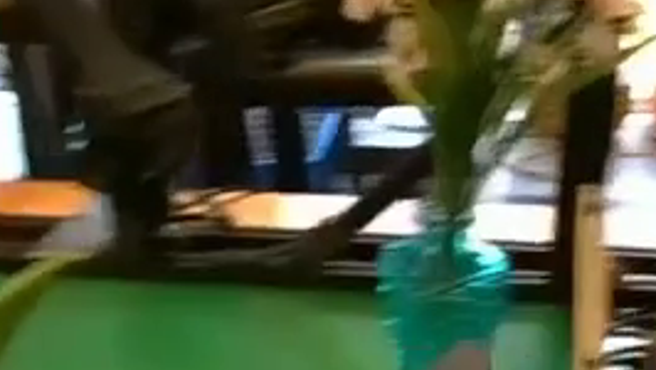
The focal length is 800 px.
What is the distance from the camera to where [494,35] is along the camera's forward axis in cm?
44.8

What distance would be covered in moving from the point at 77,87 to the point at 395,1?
12.09 inches

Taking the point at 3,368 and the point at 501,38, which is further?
the point at 3,368

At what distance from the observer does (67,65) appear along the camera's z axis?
65.5cm

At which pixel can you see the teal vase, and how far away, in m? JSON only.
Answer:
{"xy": [437, 292], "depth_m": 0.543}

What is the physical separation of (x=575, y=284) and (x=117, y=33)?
400 millimetres

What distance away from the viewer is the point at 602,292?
0.575 meters

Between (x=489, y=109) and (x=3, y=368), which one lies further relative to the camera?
(x=3, y=368)

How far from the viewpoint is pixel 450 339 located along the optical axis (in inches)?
21.94

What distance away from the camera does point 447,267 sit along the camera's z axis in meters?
0.541

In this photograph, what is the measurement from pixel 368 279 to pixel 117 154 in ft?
0.727

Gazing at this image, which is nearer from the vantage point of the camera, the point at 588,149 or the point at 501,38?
the point at 501,38

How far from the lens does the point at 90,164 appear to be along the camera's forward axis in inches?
26.60

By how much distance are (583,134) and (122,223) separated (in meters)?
0.389

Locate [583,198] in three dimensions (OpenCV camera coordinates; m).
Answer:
(0.200, 0.010, 0.604)

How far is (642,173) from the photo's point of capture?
9.918 ft

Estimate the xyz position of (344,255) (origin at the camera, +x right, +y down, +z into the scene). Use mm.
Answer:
(17, 63, 719)

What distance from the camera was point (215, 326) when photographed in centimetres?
65.1
